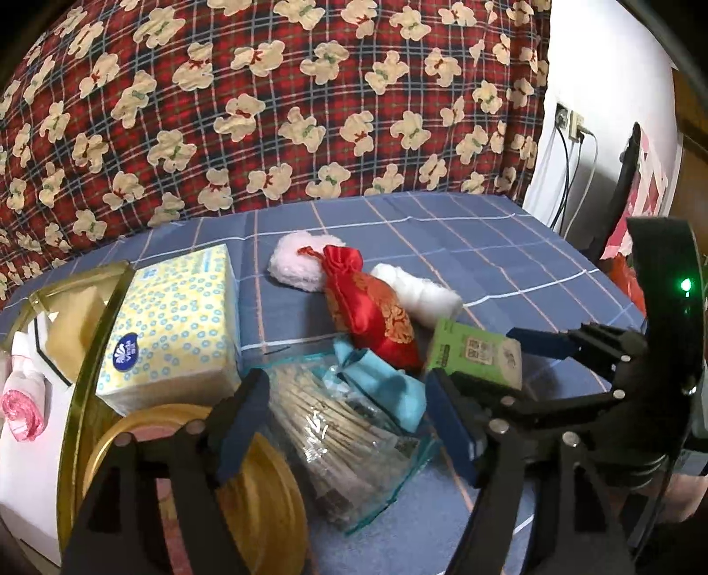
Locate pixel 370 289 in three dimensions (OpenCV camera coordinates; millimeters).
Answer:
(15, -8, 174)

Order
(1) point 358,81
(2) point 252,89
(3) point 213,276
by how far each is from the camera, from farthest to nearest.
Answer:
(1) point 358,81
(2) point 252,89
(3) point 213,276

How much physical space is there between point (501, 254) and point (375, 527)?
0.34 m

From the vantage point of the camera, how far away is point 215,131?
295 millimetres

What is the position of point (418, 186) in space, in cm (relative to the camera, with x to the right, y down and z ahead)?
(14.0, -22.2, 47.4)

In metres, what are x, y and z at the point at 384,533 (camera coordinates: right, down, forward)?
(0.020, 0.120, 0.101)

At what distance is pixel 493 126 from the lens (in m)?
0.41

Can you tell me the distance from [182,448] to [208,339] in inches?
3.12

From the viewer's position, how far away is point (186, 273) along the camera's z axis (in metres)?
0.17

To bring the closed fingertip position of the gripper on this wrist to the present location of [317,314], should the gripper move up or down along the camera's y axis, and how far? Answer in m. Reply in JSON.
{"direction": "up", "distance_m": 0.025}

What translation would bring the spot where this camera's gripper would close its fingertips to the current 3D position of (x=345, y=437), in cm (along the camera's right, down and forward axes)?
(0.0, 3.4, -0.4)

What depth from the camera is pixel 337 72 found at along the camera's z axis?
11.56 inches

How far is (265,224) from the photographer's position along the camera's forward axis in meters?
0.35

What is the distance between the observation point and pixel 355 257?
0.733ft

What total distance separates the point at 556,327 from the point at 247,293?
315 mm

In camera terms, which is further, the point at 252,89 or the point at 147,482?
the point at 252,89

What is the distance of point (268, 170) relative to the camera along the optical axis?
0.38m

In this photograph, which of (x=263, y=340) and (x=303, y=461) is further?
(x=263, y=340)

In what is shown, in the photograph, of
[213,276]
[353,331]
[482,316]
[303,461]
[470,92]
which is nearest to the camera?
[303,461]

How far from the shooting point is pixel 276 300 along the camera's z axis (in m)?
0.24

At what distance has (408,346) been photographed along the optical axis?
0.17 m

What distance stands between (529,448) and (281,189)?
17.53 inches

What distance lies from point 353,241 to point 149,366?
10.30 inches

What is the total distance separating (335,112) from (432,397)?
16.29 inches

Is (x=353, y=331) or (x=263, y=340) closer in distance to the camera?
(x=353, y=331)

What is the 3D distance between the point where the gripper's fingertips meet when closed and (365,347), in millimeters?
24

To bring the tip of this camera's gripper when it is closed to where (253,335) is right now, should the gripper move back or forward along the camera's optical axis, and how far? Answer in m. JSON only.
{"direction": "forward", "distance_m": 0.074}
